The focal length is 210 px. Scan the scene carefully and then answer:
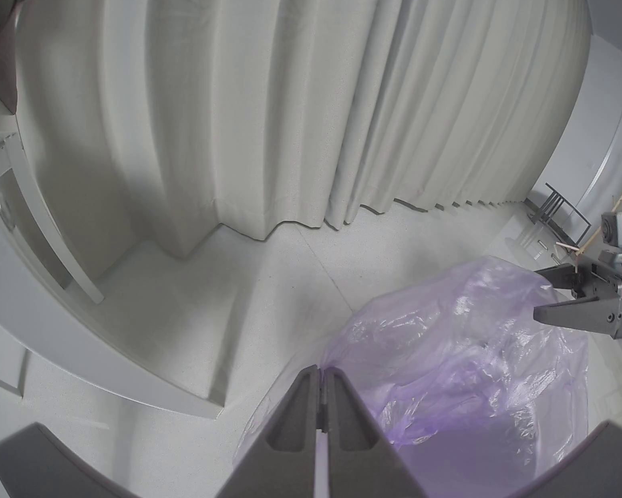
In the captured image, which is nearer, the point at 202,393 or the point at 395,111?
the point at 202,393

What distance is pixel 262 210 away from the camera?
47.9cm

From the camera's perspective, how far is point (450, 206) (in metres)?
1.036

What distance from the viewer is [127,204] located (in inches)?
15.63

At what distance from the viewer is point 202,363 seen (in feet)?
1.047

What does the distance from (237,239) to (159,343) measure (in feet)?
1.065

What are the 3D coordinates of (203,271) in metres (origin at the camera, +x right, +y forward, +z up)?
(-0.258, 0.464, -0.051)

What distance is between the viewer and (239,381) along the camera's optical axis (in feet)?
1.016

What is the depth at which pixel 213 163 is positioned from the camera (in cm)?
44.4

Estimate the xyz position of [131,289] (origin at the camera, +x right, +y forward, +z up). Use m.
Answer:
(-0.414, 0.382, -0.088)

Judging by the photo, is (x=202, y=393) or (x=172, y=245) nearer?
(x=202, y=393)

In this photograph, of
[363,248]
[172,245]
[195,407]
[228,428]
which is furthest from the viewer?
[363,248]

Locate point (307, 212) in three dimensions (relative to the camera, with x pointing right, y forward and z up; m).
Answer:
(-0.009, 0.587, 0.103)

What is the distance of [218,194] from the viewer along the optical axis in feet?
1.638

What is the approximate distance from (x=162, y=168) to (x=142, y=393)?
14.37 inches

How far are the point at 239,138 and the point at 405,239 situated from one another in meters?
0.606

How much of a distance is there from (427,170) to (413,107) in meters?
0.295

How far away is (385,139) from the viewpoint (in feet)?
1.905

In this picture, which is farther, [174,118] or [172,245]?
[172,245]

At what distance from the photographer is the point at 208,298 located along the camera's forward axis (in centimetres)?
41.6

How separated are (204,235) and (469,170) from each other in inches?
43.06

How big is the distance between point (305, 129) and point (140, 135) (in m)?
0.336

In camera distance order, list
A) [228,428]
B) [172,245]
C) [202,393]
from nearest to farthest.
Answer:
[228,428]
[202,393]
[172,245]
